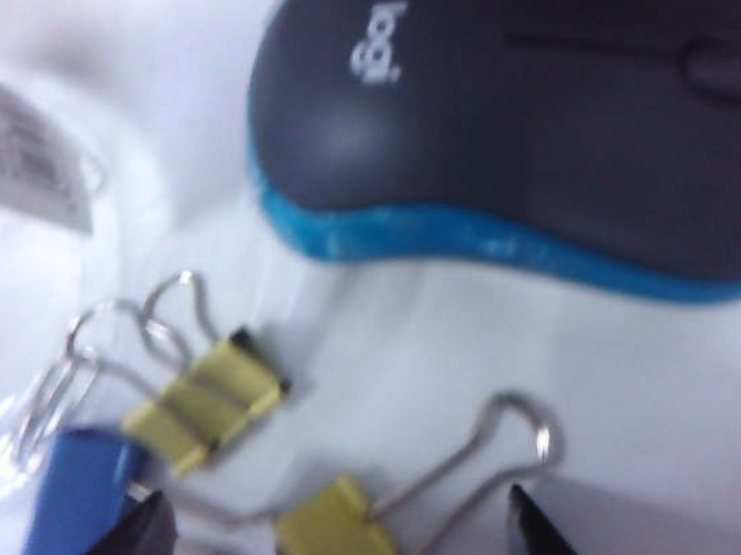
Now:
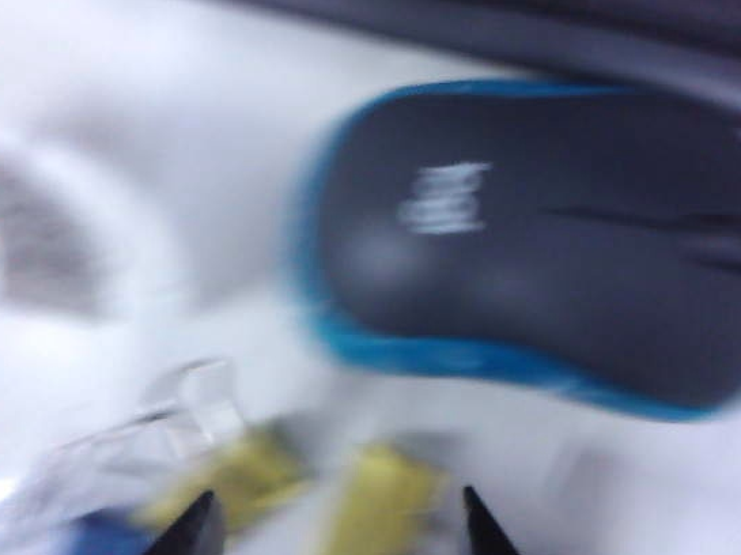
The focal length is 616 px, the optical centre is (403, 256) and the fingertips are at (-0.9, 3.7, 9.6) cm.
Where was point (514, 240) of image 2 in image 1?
[456, 82]
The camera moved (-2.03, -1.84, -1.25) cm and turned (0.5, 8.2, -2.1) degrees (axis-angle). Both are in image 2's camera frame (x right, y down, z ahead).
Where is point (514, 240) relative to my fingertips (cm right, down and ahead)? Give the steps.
Same point in image 1: (456, 82)
Lens distortion: small
Corrected for the turn = (456, 82) rotated by (-0.5, -8.2, 2.1) degrees = (374, 89)
Shift in y = 89 - 240 = -151 px
Pixels from centre = 89 - 256 = -167 px
Depth = (focal length * move down - pixels from centre * move ahead) / shift = (616 * (-1.84) - (-167) * (-1.25)) / (-151) = (-1133.44 - 208.75) / (-151) = -1342.19 / (-151) = 8.9 cm
Right of the camera = (x - centre x) * depth / focal length = (514 - 403) * 8.9 / 616 = 1.6 cm
Down from the camera = (y - centre y) * depth / focal length = (240 - 256) * 8.9 / 616 = -0.2 cm
From the fingertips = (right, down, depth) - fingertips = (1.6, -0.2, 8.9) - (-0.9, 3.7, 9.6) = (2.5, -3.9, -0.7) cm
If I closed now, would that point be between the fingertips? no
